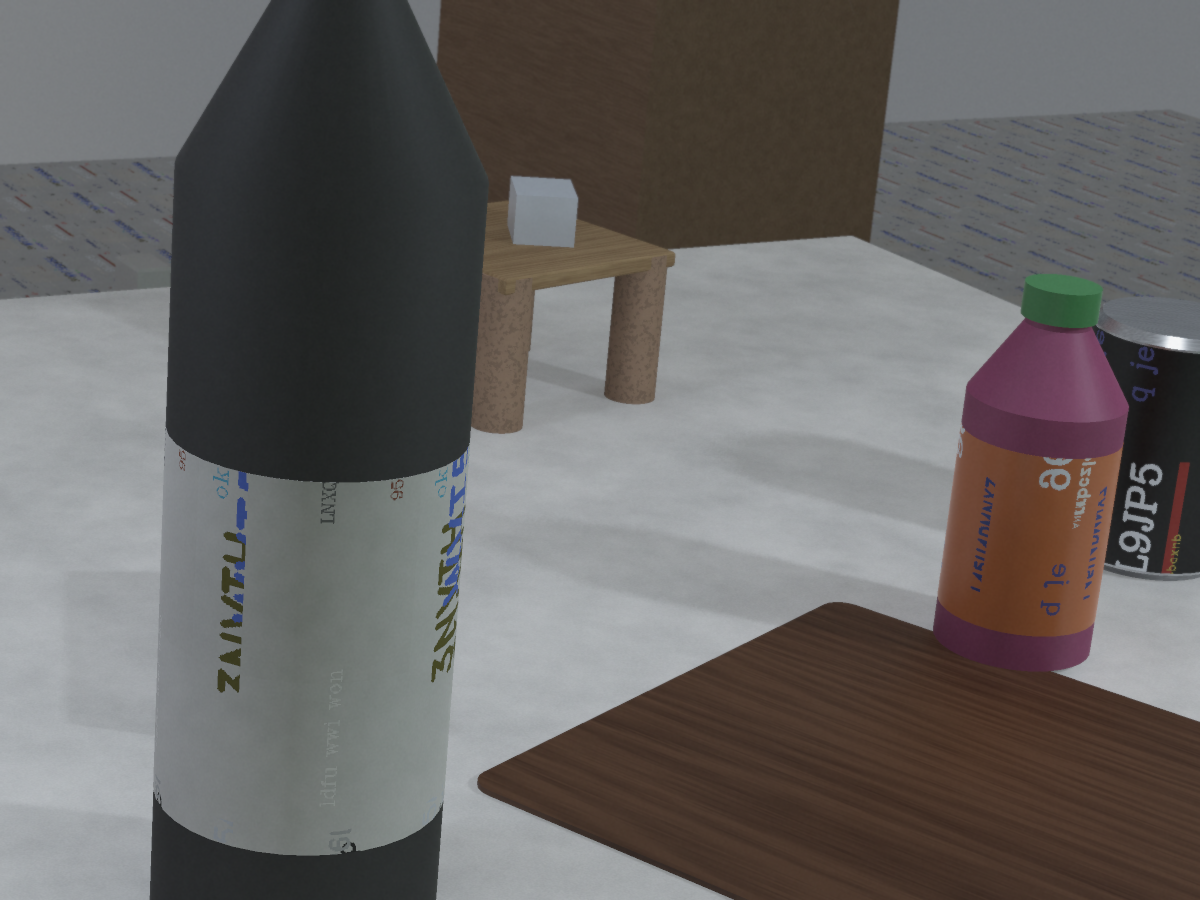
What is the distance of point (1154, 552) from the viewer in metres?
1.135

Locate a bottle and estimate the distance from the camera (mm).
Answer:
(1033, 488), 1006 mm

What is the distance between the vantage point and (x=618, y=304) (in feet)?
4.280

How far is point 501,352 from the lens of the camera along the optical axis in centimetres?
124.2

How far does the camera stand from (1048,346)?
3.293 feet

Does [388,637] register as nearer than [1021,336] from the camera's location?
Yes

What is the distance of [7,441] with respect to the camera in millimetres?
1186

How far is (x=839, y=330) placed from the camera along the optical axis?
1477 millimetres

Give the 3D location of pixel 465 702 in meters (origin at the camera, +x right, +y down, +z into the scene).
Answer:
(-0.049, 0.093, 0.962)

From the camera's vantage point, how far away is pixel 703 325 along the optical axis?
146.3cm

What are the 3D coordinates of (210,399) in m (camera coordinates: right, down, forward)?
(-0.107, -0.014, 0.722)

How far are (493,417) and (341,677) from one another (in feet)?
1.699

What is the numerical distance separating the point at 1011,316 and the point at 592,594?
1.781 ft

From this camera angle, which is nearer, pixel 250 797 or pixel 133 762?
pixel 250 797

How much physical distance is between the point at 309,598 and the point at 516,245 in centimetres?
57.6

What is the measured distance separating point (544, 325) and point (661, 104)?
252.3cm

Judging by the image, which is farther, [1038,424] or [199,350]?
[1038,424]

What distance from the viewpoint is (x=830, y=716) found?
3.193 feet
